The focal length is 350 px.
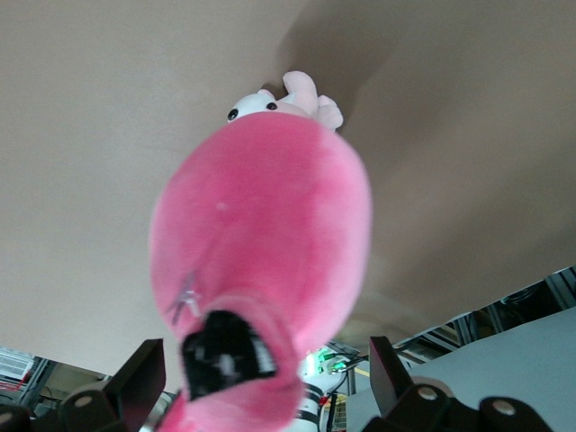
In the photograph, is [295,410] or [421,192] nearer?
[295,410]

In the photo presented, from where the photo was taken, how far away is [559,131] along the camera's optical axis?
0.498 meters

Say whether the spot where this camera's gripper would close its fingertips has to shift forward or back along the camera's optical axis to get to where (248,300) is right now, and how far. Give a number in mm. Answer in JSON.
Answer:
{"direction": "back", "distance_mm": 19}

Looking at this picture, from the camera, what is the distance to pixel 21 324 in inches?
40.47

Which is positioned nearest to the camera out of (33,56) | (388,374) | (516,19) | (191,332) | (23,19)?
(388,374)

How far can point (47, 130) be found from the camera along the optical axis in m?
0.551

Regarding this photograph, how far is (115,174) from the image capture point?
604 millimetres

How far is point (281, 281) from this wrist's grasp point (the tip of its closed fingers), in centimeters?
3.0

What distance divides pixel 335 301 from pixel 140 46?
43.5 cm

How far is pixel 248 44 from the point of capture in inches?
17.44

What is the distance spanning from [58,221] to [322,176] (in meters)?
0.692

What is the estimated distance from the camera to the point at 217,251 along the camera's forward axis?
0.179 m

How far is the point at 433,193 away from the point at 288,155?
0.450m

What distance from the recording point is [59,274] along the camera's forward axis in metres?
0.827

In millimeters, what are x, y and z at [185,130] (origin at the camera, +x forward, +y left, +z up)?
(536, 161, 135)

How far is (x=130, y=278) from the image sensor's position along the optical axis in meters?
0.819

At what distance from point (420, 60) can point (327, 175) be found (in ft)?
1.060

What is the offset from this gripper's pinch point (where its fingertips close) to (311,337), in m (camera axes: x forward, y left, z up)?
(0.017, -0.022, -0.003)

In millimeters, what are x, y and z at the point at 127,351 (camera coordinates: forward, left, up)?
(1105, 521, -429)

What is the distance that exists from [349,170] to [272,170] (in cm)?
5.3

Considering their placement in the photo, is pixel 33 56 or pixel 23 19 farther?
pixel 33 56

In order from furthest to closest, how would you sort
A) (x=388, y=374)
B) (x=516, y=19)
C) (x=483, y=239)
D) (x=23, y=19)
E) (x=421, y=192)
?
(x=483, y=239) > (x=421, y=192) > (x=23, y=19) > (x=516, y=19) > (x=388, y=374)

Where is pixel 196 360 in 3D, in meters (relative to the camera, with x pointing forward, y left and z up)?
(0.130, 0.035, -0.054)

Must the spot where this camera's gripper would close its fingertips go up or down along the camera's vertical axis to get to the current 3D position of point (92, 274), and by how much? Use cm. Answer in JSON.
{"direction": "down", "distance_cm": 7.7}

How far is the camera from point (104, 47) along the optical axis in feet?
1.494

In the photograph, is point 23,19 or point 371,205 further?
point 371,205

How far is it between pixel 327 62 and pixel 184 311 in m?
0.387
